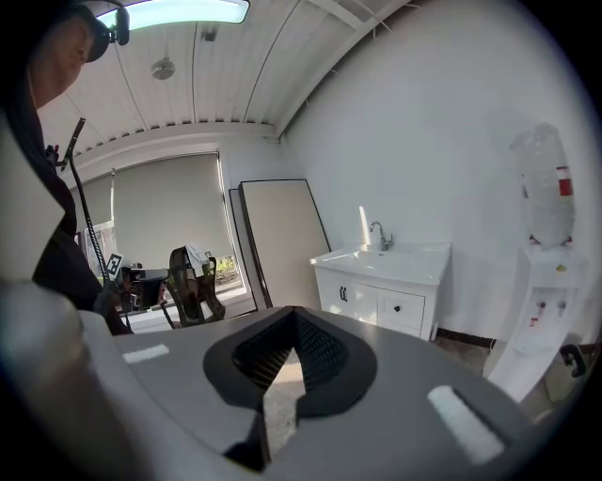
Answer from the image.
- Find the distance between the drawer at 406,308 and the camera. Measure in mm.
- 657 mm
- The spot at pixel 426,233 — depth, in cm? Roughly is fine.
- 86 cm
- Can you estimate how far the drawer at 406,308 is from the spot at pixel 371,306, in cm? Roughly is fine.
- 26 cm
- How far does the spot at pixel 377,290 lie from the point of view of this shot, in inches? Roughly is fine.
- 32 in
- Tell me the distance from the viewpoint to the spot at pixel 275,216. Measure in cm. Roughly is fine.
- 165 cm
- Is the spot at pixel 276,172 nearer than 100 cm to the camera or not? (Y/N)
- N
